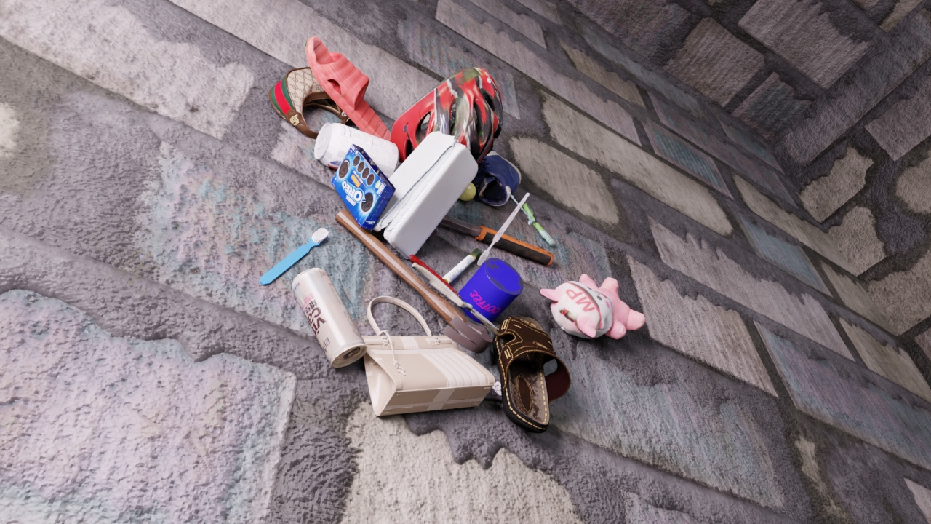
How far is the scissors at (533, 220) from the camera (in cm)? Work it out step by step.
Edges: (507, 186), (551, 246)
Actual size across the line of sight ≈ 15.7 cm
Size in pixels = √((551 - 507)² + (246 - 186)²) = 74 px
Focal length ≈ 670 px
Depth = focal length · actual size / size in pixels = 670 · 15.7 / 74 = 142.1 cm
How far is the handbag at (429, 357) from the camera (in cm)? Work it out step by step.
Edges: (366, 376), (493, 376)
Actual size across the line of sight ≈ 18.6 cm
Size in pixels = 493 - 366 = 127 px
Depth = focal length · actual size / size in pixels = 670 · 18.6 / 127 = 98.1 cm
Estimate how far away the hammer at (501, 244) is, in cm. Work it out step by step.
Edges: (443, 219), (553, 260)
Actual size across the line of sight ≈ 23.0 cm
Size in pixels = √((553 - 443)² + (260 - 219)²) = 117 px
Depth = focal length · actual size / size in pixels = 670 · 23.0 / 117 = 131.7 cm
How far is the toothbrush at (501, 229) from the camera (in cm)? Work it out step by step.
Edges: (527, 193), (478, 265)
Actual size across the line of sight ≈ 15.6 cm
Size in pixels = √((527 - 478)² + (265 - 193)²) = 87 px
Depth = focal length · actual size / size in pixels = 670 · 15.6 / 87 = 120.1 cm
